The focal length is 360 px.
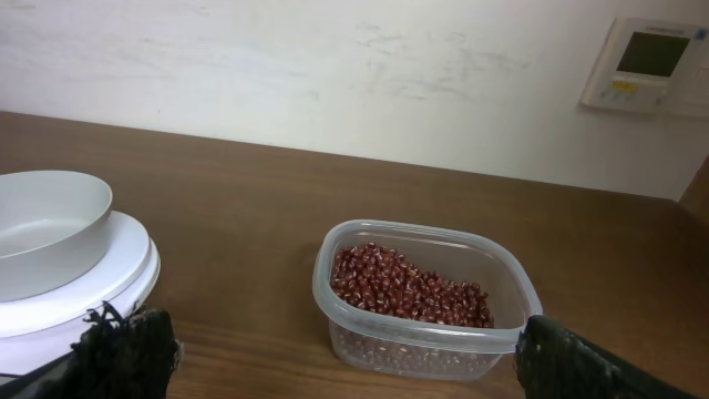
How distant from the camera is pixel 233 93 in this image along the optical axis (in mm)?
583

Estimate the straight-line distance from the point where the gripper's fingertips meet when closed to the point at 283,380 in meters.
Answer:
0.196

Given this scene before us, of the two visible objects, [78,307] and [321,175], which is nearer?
[78,307]

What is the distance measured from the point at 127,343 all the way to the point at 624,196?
0.747 meters

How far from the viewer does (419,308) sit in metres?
0.260

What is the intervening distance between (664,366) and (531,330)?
0.334 metres

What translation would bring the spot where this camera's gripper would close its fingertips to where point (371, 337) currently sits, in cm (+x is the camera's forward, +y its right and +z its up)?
(12.8, 1.3, -5.1)

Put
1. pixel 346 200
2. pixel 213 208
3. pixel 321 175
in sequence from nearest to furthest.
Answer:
1. pixel 213 208
2. pixel 346 200
3. pixel 321 175

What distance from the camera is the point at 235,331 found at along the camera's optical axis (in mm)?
289

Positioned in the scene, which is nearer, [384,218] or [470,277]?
[470,277]

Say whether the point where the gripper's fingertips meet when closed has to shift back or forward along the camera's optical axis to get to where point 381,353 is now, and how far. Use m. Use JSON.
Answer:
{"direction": "forward", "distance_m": 0.158}

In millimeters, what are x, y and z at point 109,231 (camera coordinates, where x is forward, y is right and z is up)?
(287, -195, -26)

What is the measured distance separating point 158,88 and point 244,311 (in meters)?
0.452

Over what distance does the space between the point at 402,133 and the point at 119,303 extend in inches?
18.16

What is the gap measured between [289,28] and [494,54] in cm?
30.8

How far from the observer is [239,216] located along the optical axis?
0.428 m

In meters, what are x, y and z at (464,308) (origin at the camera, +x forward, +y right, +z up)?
(0.283, 0.089, -0.087)

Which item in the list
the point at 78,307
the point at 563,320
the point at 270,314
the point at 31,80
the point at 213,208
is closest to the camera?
the point at 78,307

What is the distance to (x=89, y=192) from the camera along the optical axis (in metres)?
0.304

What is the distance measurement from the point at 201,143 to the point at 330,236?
1.325 ft

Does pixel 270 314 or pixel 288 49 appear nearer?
pixel 270 314

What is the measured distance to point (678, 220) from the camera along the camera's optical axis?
1.844ft

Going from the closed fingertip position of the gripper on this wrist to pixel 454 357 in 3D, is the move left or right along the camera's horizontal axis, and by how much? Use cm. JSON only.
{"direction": "right", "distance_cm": 7.1}

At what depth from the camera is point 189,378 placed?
0.251m

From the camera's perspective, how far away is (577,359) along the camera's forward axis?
72mm

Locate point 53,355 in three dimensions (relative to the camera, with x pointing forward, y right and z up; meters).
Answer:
(0.231, -0.193, -0.101)

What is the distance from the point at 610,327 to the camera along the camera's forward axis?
34.2 centimetres
